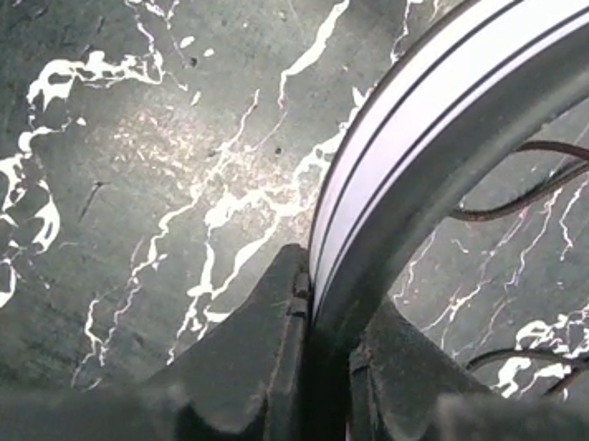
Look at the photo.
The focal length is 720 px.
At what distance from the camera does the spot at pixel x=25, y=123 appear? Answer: 353 millimeters
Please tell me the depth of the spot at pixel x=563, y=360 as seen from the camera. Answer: 469 millimeters
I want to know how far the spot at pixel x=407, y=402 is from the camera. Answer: 74 millimeters
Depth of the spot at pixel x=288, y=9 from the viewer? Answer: 349 millimeters
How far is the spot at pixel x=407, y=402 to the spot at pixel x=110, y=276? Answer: 338 millimeters
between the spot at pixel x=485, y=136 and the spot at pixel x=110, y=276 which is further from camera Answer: the spot at pixel x=110, y=276
